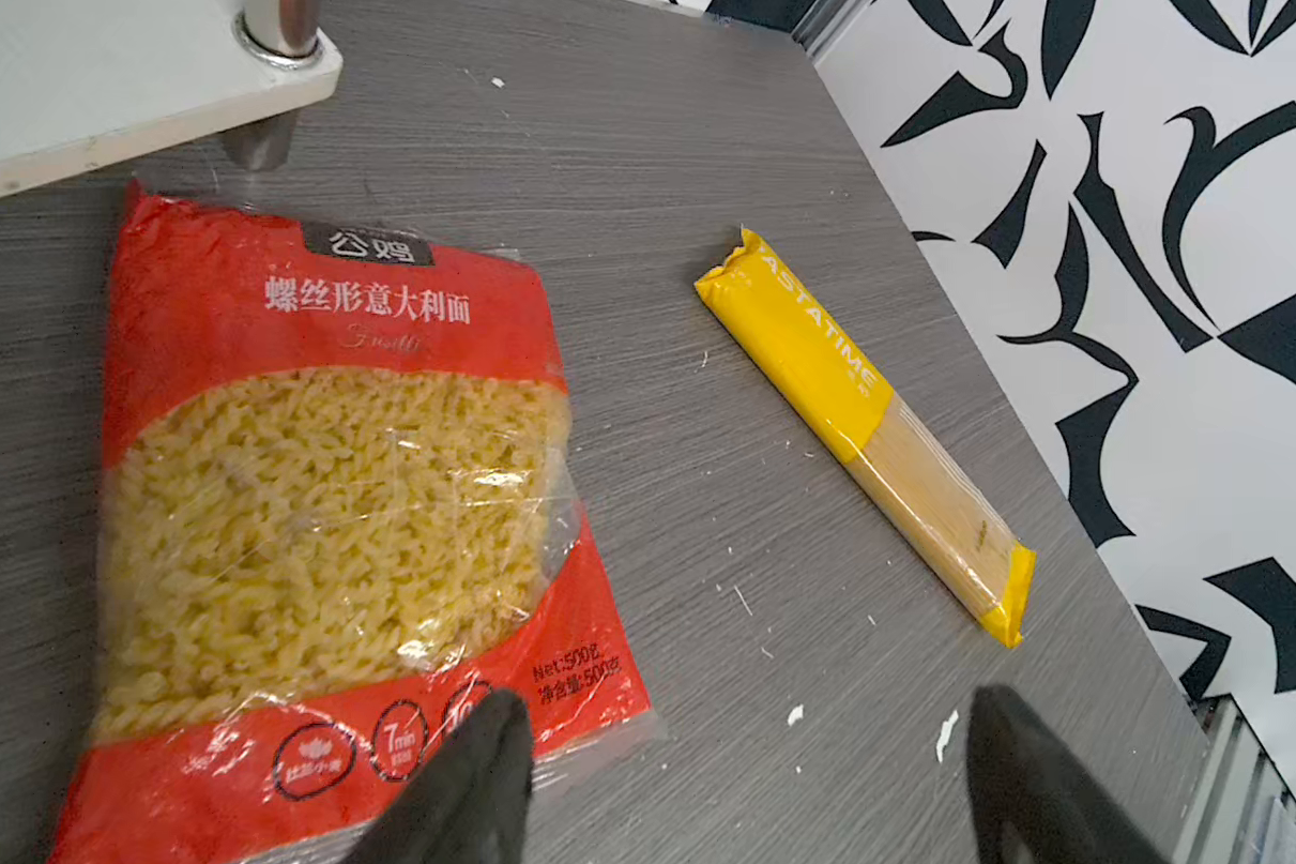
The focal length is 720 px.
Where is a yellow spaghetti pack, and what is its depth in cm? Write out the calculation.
Position in the image: (836, 389)
Edges: (726, 260), (1023, 609)
Size in pixels = sqrt((1023 - 726)^2 + (609 - 260)^2) = 458 px
Actual size: about 30.1 cm
Depth = focal length * actual size / size in pixels = 720 * 30.1 / 458 = 47.3 cm
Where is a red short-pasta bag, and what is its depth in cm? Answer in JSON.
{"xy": [350, 567], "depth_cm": 24.3}
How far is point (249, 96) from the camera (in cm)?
27.7
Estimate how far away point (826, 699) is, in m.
0.378
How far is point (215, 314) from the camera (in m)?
0.249
